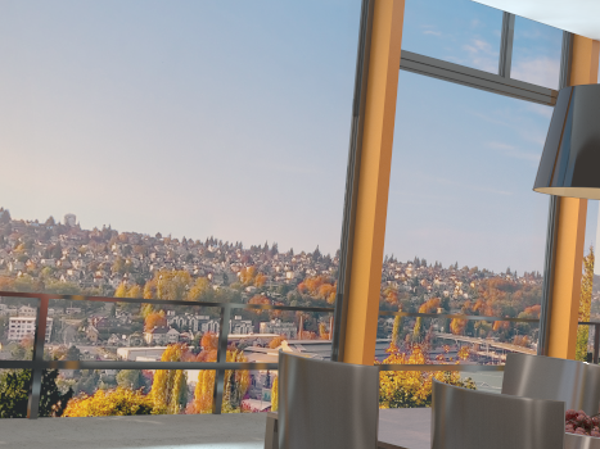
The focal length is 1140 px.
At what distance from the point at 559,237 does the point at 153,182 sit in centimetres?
382

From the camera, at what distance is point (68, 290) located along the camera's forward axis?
237 inches

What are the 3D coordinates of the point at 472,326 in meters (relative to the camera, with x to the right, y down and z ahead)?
(1.23, 0.73, 8.35)

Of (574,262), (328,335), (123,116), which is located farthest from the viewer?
(574,262)

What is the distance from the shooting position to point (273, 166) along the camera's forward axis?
6.99 m

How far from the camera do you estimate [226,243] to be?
22.2ft

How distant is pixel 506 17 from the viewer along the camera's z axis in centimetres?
846

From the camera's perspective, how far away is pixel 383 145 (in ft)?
24.2

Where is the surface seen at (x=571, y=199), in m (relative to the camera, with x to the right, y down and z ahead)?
(2.06, -0.19, 8.90)

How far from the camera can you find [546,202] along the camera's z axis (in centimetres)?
891

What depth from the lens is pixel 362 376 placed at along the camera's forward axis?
3.74 metres

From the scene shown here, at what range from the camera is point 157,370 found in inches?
254

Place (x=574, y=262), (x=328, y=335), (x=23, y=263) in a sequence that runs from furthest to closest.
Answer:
(x=574, y=262) > (x=328, y=335) > (x=23, y=263)

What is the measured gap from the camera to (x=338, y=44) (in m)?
7.33

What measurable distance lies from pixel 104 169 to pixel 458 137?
117 inches

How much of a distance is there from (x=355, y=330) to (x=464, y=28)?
92.6 inches

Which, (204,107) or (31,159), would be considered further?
(204,107)

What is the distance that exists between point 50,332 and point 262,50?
7.13 feet

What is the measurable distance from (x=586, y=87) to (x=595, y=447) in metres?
1.16

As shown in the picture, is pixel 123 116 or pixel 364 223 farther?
pixel 364 223

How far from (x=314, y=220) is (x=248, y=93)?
0.95 metres

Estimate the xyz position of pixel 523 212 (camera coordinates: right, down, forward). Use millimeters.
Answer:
(1665, -93, 8717)

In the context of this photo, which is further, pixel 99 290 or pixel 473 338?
pixel 473 338
